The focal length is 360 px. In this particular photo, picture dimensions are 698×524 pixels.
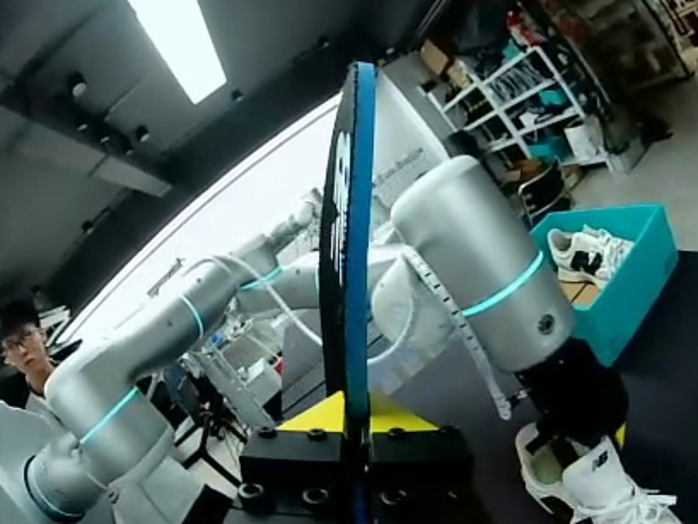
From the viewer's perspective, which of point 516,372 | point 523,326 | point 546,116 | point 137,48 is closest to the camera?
point 523,326

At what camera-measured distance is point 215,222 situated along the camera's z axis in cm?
477.7

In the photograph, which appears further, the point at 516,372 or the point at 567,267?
the point at 567,267

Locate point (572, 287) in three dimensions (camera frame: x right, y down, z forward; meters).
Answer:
(0.528, 0.061, 0.730)

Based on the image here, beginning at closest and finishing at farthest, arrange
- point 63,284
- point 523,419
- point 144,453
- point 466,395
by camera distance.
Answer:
point 144,453
point 523,419
point 466,395
point 63,284

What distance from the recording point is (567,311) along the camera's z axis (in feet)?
0.89

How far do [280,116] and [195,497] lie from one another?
15.658 feet

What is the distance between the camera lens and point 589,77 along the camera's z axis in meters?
2.35

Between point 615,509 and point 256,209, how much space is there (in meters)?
4.97

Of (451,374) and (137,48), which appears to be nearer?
(451,374)

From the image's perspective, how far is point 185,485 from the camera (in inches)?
40.26

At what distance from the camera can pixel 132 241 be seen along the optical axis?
4564 mm

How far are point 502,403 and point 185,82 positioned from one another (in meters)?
2.36

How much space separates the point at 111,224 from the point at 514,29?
5642 mm

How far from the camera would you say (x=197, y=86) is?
2046mm

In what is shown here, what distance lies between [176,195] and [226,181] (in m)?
0.77

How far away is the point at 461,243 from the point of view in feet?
0.89

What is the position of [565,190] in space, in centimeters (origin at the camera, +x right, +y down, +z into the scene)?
(114.0, -37.9, 161.9)

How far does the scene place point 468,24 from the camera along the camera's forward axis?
2.81 meters

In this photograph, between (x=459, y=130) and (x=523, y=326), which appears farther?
(x=459, y=130)

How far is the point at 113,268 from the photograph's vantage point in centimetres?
452.7

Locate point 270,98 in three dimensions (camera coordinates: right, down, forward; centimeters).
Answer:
(-114.4, -235.8, 471.1)

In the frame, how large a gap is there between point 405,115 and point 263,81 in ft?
7.05
